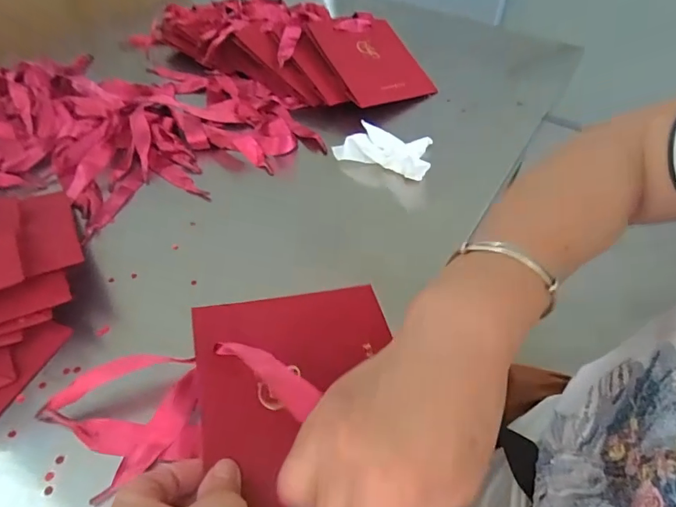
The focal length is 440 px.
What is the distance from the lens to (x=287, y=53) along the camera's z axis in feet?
1.824

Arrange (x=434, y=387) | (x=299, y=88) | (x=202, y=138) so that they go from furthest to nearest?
(x=299, y=88)
(x=202, y=138)
(x=434, y=387)

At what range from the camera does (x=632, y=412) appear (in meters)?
0.248

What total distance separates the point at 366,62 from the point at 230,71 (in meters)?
0.188

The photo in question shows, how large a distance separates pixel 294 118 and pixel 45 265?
13.24 inches

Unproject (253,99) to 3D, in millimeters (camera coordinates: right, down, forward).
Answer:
(-111, -202, 574)

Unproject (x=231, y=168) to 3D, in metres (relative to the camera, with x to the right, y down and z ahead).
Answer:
(-0.125, -0.100, 0.515)

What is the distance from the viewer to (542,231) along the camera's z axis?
0.284 m

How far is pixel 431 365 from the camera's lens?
210 mm

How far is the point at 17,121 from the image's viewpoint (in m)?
0.494

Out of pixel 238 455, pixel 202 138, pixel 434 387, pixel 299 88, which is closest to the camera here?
pixel 434 387

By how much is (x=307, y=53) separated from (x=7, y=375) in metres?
0.465

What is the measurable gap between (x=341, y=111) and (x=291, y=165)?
0.097 metres

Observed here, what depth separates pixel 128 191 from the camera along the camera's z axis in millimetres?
443

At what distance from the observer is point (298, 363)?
1.015 feet

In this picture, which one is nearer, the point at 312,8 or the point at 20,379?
the point at 20,379

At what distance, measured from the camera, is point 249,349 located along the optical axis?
0.970ft

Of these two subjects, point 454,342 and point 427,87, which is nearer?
point 454,342

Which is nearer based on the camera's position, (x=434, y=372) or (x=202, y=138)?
(x=434, y=372)

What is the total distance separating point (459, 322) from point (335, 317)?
0.436 feet

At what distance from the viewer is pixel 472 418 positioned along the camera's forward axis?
0.649ft

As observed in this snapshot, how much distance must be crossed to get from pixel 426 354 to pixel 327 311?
0.134 metres

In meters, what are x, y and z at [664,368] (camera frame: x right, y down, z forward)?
(0.163, 0.057, 0.226)
